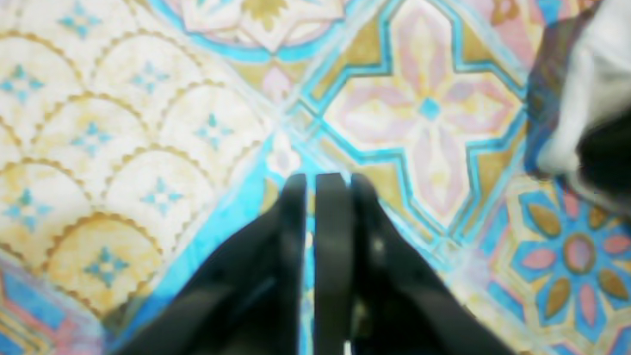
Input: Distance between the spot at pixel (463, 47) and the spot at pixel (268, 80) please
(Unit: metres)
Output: Roughly 0.081 m.
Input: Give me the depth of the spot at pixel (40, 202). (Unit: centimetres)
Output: Roughly 14.7 cm.
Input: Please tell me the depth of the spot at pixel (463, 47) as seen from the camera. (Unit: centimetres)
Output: Roughly 19.4 cm.
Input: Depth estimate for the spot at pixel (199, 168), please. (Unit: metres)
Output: Roughly 0.161 m.
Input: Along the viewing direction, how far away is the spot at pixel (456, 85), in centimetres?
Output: Roughly 19.0 cm.
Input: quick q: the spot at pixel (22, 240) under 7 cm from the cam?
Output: No.
